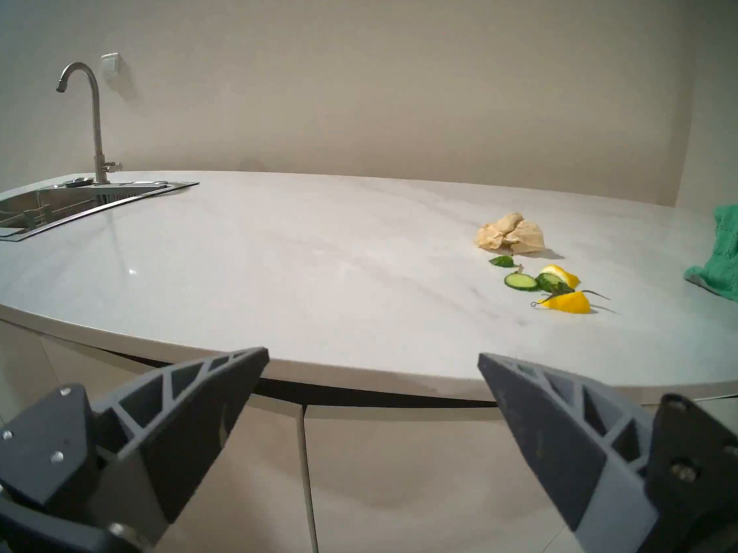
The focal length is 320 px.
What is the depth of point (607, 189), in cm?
110.6
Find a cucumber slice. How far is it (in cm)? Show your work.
Position in the image: (517, 280)
Endpoints: (505, 276), (536, 287)
Span in the image = sqrt((536 - 505)**2 + (287 - 276)**2) = 33 px
Actual span ~ 2.6 cm
Depth = focal length * actual span / span in the image = 320 * 2.6 / 33 = 25.2 cm
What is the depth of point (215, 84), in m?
0.986
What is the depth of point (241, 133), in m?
1.049
